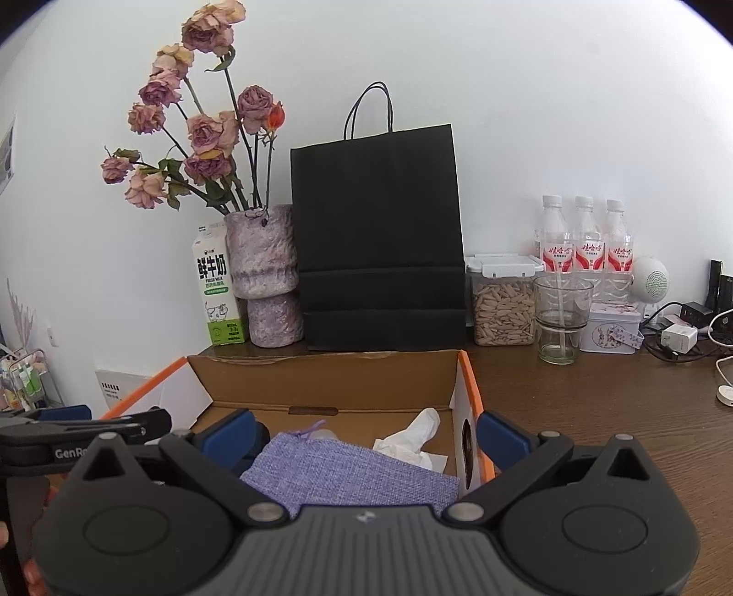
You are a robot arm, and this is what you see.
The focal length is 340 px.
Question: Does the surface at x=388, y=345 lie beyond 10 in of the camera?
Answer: Yes

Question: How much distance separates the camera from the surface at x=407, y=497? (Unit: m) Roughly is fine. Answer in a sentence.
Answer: Measured from the camera, the surface at x=407, y=497 is 0.20 m away.

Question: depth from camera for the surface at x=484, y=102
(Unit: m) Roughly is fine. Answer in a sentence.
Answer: From where the picture was taken, the surface at x=484, y=102 is about 0.46 m away.

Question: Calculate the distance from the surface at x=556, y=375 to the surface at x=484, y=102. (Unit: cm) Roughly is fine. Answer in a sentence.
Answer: The actual distance between the surface at x=556, y=375 and the surface at x=484, y=102 is close to 45 cm.

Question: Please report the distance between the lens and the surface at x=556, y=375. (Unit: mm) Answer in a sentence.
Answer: The surface at x=556, y=375 lies at roughly 387 mm from the camera.

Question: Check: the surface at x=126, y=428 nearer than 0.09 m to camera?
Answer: No

